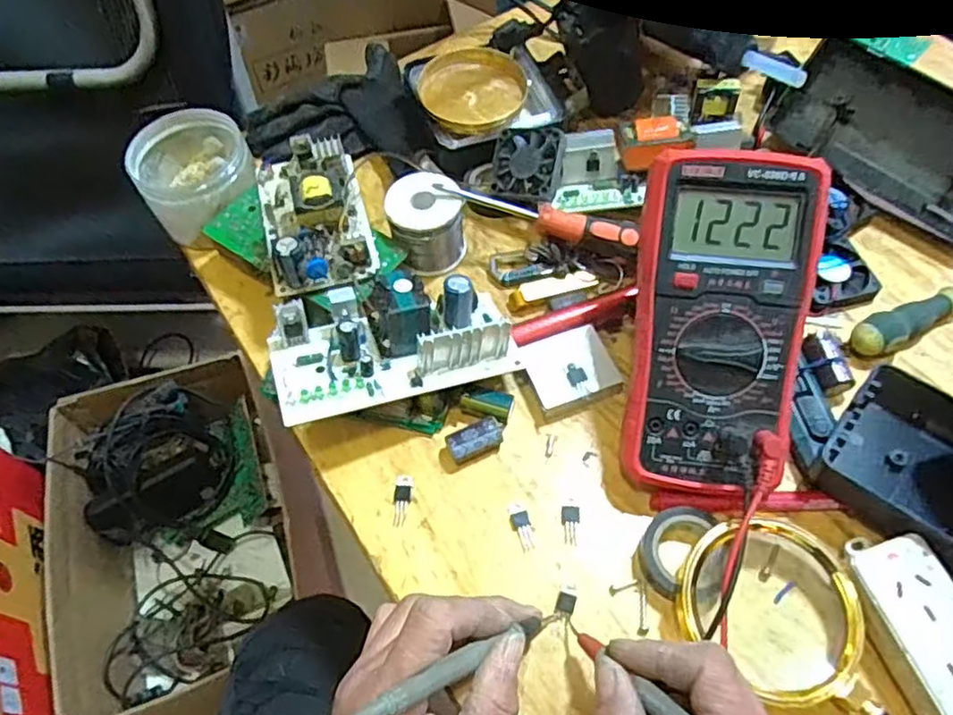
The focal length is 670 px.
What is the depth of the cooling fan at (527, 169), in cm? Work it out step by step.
Edge pixels: (527, 130), (527, 201)
Actual size ≈ 5.2 cm
Size in pixels = 201 − 130 = 71 px
Distance from the camera = focal length × actual size ÷ size in pixels = 670 × 5.2 ÷ 71 = 49.1 cm
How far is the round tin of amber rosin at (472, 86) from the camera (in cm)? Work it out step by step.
Edge pixels: (416, 89), (527, 89)
Actual size ≈ 8.7 cm
Size in pixels = 527 − 416 = 111 px
Distance from the camera = focal length × actual size ÷ size in pixels = 670 × 8.7 ÷ 111 = 52.5 cm
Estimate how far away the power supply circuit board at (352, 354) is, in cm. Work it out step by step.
Edge pixels: (272, 378), (507, 319)
Actual size ≈ 14.7 cm
Size in pixels = √((507 − 272)² + (378 − 319)²) = 242 px
Distance from the camera = focal length × actual size ÷ size in pixels = 670 × 14.7 ÷ 242 = 40.7 cm
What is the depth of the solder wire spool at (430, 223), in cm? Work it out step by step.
Edge pixels: (424, 171), (424, 276)
Actual size ≈ 7.4 cm
Size in pixels = 276 − 171 = 105 px
Distance from the camera = focal length × actual size ÷ size in pixels = 670 × 7.4 ÷ 105 = 47.2 cm
